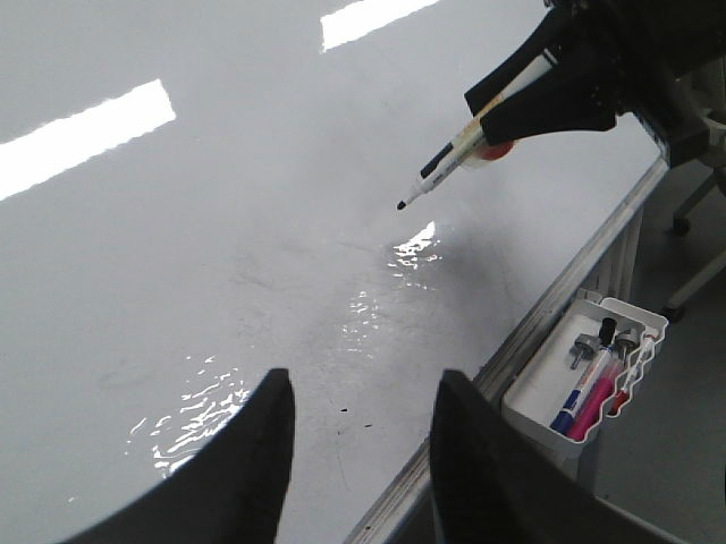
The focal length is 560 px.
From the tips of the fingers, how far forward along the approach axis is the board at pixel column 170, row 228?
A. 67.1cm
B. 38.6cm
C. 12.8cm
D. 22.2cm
D. 22.2cm
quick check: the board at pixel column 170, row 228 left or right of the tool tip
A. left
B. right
A. left
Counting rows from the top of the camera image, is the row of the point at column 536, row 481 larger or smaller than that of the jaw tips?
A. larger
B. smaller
A. larger
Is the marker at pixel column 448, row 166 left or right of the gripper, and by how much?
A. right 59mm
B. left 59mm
A. right 59mm
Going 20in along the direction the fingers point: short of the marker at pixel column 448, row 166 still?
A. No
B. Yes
A. No
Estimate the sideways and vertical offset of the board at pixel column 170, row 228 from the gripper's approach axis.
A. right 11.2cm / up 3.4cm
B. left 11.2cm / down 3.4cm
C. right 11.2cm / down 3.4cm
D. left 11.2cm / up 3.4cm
B. left 11.2cm / down 3.4cm
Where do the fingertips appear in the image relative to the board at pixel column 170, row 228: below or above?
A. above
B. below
B. below
